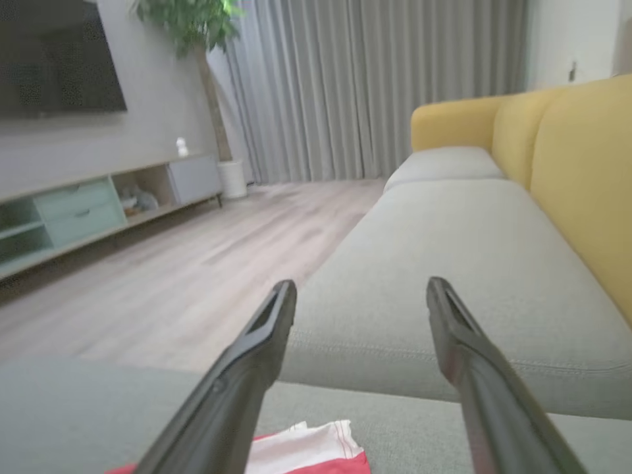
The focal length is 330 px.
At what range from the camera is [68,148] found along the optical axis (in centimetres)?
227.6

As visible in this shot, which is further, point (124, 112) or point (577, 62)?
point (124, 112)

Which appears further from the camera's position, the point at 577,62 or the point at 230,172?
the point at 230,172

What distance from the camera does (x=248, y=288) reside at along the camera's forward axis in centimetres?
146.3

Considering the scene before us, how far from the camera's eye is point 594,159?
627mm

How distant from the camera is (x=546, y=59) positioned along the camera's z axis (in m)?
2.06

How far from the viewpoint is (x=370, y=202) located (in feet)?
8.42

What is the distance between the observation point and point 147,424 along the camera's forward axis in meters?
0.34

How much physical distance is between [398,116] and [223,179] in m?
1.82

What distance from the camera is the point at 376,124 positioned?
11.023ft

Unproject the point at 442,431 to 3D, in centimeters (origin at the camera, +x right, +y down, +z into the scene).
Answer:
(11.4, 17.8, 27.1)

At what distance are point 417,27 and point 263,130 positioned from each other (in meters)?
1.87

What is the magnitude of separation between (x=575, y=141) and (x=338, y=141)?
2938 millimetres

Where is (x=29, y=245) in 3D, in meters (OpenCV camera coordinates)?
(-1.583, 0.053, 1.956)

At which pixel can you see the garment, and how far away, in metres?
[311,447], 0.270 metres

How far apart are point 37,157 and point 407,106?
287.4 cm

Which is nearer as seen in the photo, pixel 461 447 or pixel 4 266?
pixel 461 447

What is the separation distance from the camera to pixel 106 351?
1.18 meters
